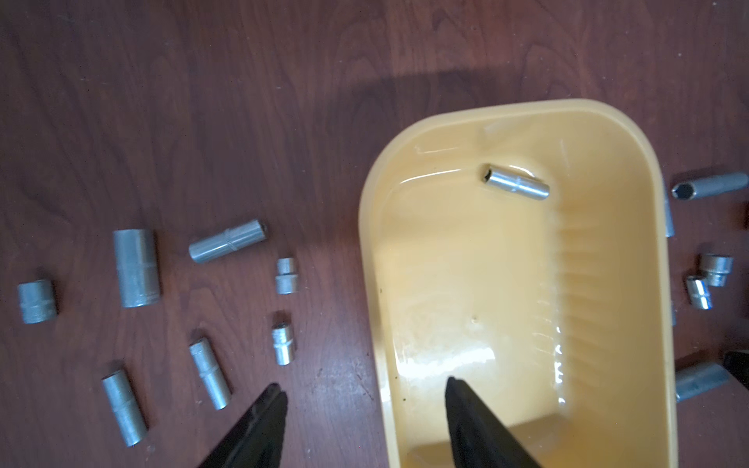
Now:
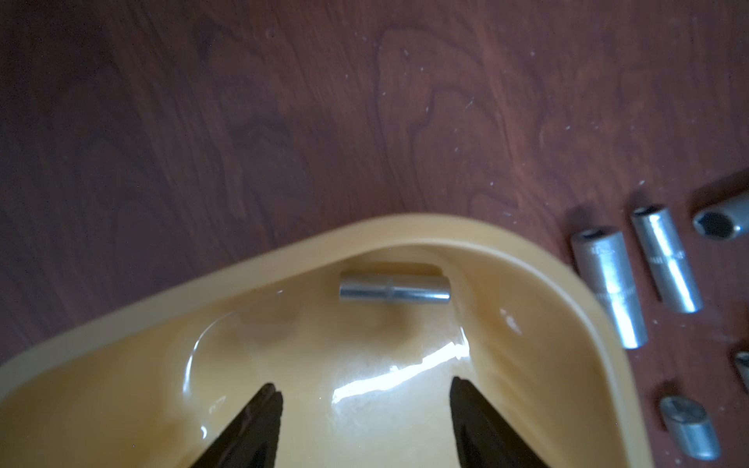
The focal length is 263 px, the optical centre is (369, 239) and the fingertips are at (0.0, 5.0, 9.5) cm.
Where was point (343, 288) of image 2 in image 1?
[491, 176]
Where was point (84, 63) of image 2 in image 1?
[368, 13]
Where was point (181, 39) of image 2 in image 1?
[425, 16]
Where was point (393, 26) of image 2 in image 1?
[537, 43]
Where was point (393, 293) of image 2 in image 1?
[518, 186]
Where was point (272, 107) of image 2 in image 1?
[465, 67]
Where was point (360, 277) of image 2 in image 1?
[500, 174]
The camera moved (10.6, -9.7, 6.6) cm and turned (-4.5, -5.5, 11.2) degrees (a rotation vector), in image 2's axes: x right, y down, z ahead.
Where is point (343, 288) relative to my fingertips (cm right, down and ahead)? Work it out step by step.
Match in image 1: (491, 176)
Lens distortion: small
Without the rotation = (491, 176) rotated by (4.5, 5.5, -11.2) degrees = (509, 123)
Shift in x = 509 - 343 = 166 px
Pixels from centre = 509 - 369 = 140 px
Depth = (focal length * move right - pixels from centre * move ahead) / shift = (263 * 10.6 - 140 * 6.6) / 166 = (2787.8 - 924) / 166 = 1863.8 / 166 = 11.2 cm
Right of the camera = (x - centre x) * depth / focal length = (343 - 369) * 11.2 / 263 = -1.1 cm
Down from the camera = (y - centre y) * depth / focal length = (288 - 239) * 11.2 / 263 = 2.1 cm
Offset = (right, down, depth) - fingertips = (-1.1, 2.1, 11.2) - (0.0, 5.0, 9.5) = (-1.1, -2.9, 1.7) cm
Between the fingers? no
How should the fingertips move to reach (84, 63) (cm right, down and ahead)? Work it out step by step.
Match in image 1: (368, 13)
Lens distortion: small
Without the rotation = (368, 13) rotated by (4.5, 5.5, -11.2) degrees = (345, -22)
Shift in x = 345 - 84 = 261 px
Pixels from centre = 345 - 369 = -24 px
Depth = (focal length * move right - pixels from centre * move ahead) / shift = (263 * 10.6 - (-24) * 6.6) / 261 = (2787.8 - (-158.4)) / 261 = 2946.2 / 261 = 11.3 cm
Right of the camera ~ -12.3 cm
Down from the camera ~ -7.1 cm
Offset = (right, down, depth) - fingertips = (-12.3, -7.1, 11.3) - (0.0, 5.0, 9.5) = (-12.3, -12.1, 1.8) cm
Between the fingers? no
